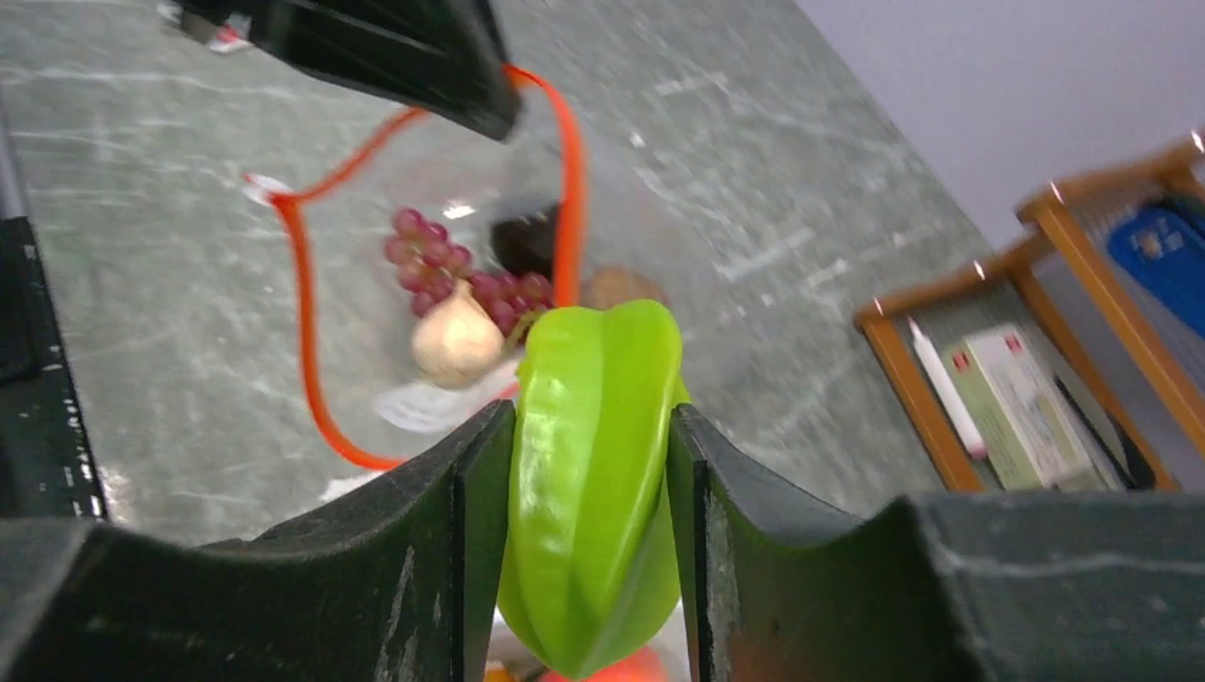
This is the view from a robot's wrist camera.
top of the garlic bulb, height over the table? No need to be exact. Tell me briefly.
It reaches 4 inches.
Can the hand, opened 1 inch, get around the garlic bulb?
No.
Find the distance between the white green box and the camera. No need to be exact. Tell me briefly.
About 17 inches.
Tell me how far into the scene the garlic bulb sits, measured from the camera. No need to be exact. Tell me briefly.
Roughly 13 inches from the viewpoint.
